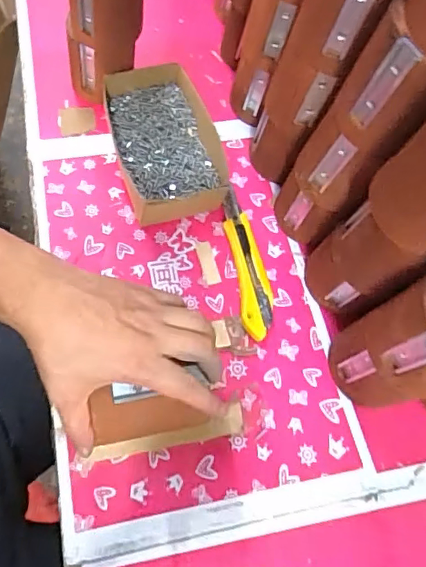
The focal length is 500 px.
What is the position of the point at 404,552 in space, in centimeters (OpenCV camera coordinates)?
(15.8, 22.2, 50.5)

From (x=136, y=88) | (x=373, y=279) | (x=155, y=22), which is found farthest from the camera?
(x=155, y=22)

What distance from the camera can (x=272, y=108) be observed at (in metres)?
0.501

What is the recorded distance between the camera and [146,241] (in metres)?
0.550

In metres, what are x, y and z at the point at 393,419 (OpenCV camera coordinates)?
(0.169, 0.124, 0.540)

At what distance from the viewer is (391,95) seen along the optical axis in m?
0.341

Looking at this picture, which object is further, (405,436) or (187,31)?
(187,31)

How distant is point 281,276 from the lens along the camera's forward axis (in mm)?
569

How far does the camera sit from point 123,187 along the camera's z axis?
563mm

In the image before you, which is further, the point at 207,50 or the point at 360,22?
the point at 207,50

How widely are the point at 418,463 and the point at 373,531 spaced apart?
75mm

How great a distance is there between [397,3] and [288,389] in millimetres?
360

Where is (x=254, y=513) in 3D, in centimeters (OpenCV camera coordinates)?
(3.2, 19.4, 49.2)

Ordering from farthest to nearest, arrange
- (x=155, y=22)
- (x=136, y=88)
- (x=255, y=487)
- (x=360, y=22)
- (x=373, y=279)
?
(x=155, y=22) > (x=136, y=88) > (x=255, y=487) > (x=373, y=279) > (x=360, y=22)

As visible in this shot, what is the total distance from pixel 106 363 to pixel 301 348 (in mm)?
235

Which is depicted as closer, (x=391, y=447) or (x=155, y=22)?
(x=391, y=447)

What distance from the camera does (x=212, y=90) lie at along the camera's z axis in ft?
2.062

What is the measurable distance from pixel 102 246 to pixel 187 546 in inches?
11.04

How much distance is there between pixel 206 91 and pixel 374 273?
33.7cm

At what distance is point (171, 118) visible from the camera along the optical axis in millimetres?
577

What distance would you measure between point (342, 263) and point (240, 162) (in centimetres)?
19.7

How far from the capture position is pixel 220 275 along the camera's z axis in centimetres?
55.6

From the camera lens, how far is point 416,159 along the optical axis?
1.083ft
